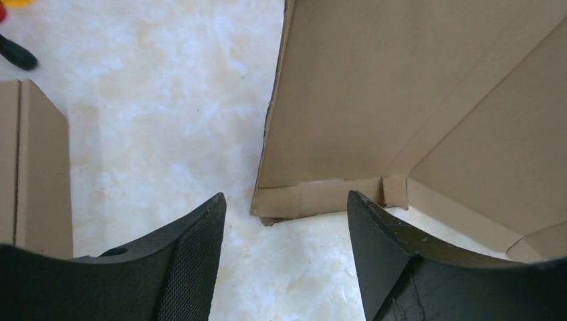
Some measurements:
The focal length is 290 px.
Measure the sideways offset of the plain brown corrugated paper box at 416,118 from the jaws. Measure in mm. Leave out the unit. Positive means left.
-99
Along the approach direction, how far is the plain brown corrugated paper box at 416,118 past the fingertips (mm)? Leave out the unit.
87
